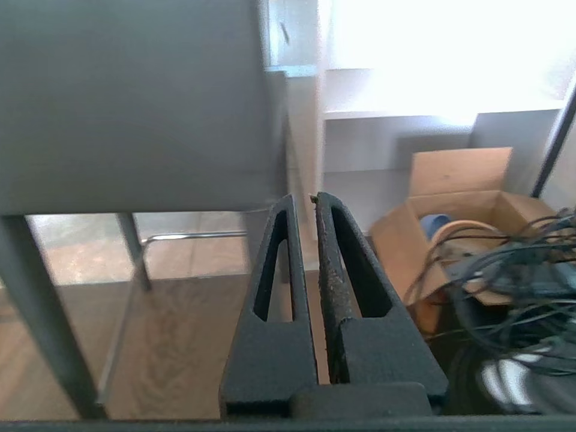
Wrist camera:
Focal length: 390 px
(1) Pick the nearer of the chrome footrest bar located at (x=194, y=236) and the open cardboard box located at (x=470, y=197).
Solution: the open cardboard box
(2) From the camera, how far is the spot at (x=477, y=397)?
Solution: 22.0 inches
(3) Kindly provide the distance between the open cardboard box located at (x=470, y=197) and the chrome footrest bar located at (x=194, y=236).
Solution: 31.0 inches
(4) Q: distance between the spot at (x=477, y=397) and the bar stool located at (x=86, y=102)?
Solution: 24.6 inches
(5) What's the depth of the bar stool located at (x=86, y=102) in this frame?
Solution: 13.9 inches
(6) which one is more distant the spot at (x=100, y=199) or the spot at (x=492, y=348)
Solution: the spot at (x=492, y=348)
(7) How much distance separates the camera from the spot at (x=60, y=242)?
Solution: 47.4 inches
